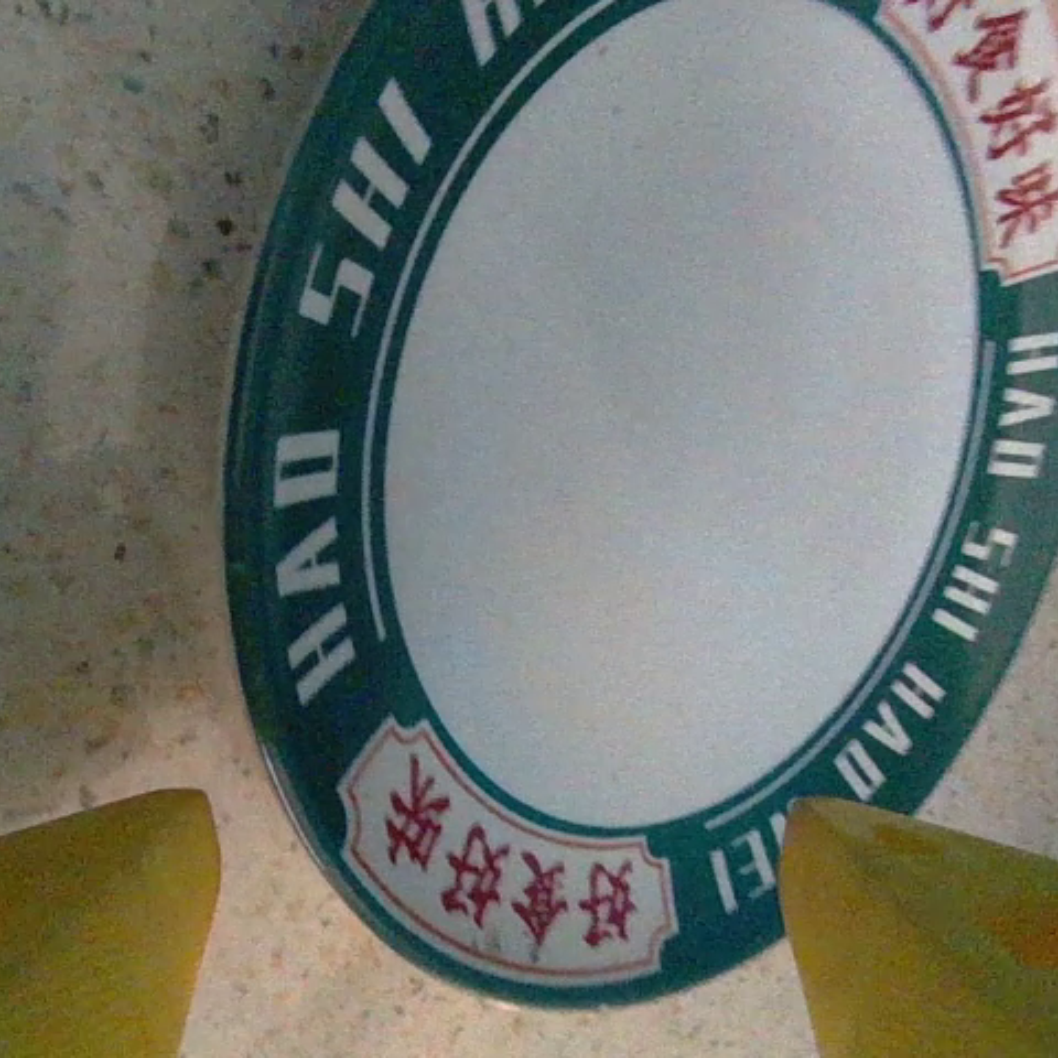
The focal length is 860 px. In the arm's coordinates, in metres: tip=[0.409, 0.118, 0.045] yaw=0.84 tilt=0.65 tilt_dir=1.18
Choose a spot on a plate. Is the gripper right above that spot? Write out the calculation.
Plate: pixel (664, 402)
Where the gripper would land: (403, 760)
Error right in the image ≈ 0.046 m
Error up in the image ≈ 0.041 m
Image right, in the arm's axes = (cos(yaw), sin(yaw)) = (cos(0.84), sin(0.84)) = (0.667, 0.745)
Image up, in the arm's axes = (-sin(yaw), cos(yaw)) = (-0.745, 0.667)
Move = error right * image right + error up * image up = 0.046 * (0.667, 0.745) + 0.041 * (-0.745, 0.667) = (0.000, 0.062) m
Goal = tip + move = (0.409, 0.118) + (0.000, 0.062) = (0.409, 0.180) m
Distance to move = sqrt(0.000^2 + 0.062^2) = 0.062 m
Lined up (within 0.02 m)? 0.062 >= 0.02, so no
